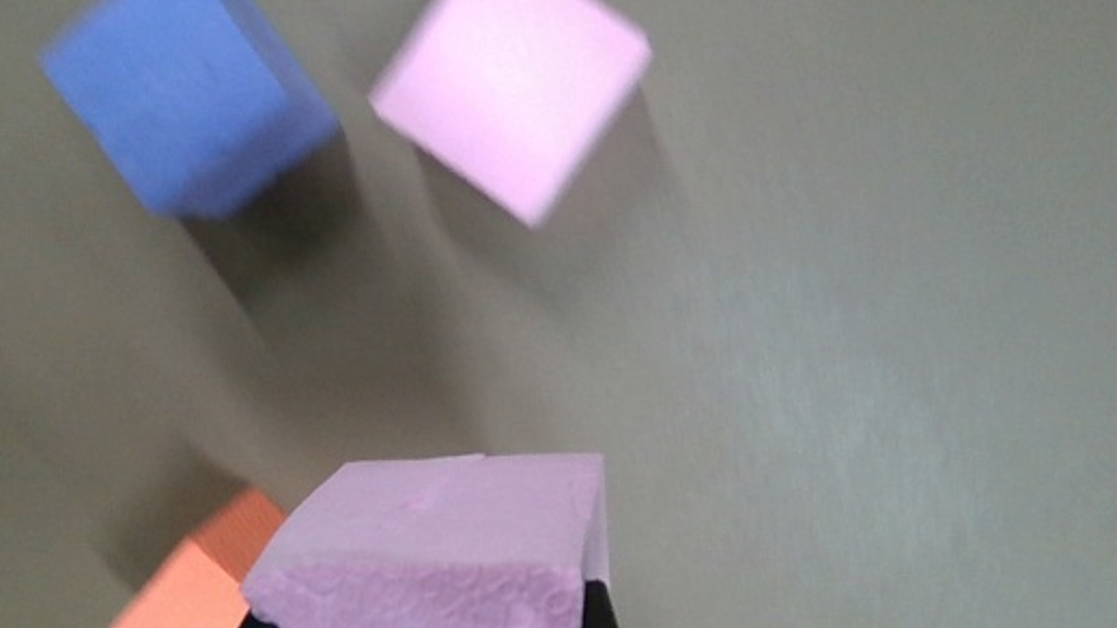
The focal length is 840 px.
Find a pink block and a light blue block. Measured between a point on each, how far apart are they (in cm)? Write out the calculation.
Pink block: at (515, 67), depth ~ 24.2 cm
Light blue block: at (175, 72), depth ~ 25.1 cm
Offset across the image ~ 10.3 cm
Depth offset = 25.1 - 24.2 = 0.9 cm
Total distance = sqrt(offset across the image**2 + depth offset**2) = sqrt(10.3**2 + 0.9**2) = 10.3 cm
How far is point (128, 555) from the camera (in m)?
0.330
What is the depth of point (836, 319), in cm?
29.8
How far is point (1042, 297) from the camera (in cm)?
29.1
